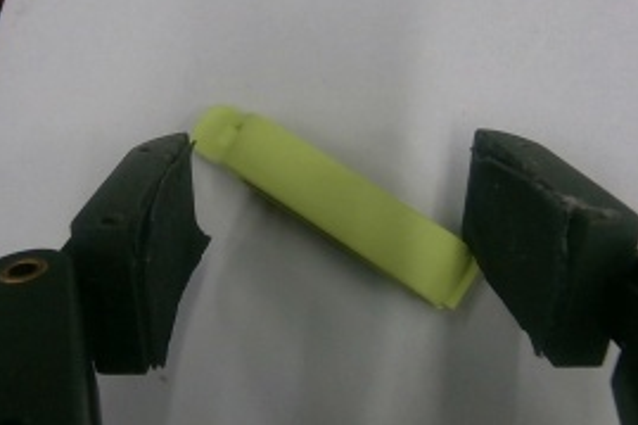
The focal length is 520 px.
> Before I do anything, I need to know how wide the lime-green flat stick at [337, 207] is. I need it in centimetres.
1.3 cm
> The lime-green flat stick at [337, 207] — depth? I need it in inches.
3.9 in
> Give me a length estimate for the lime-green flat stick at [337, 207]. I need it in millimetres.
67 mm
